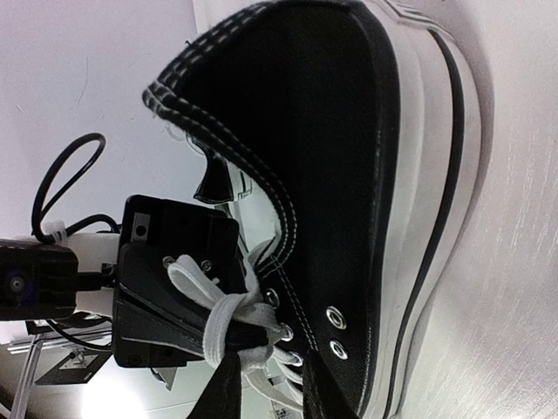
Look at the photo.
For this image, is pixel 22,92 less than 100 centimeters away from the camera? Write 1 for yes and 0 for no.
1
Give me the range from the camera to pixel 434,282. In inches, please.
I'd say 3 inches.
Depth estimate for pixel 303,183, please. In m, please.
That's 0.08 meters.
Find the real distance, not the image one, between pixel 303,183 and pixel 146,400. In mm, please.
Around 2050 millimeters.
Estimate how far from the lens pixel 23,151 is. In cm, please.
Roughly 53 centimeters from the viewpoint.
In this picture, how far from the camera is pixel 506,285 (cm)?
6 centimeters.
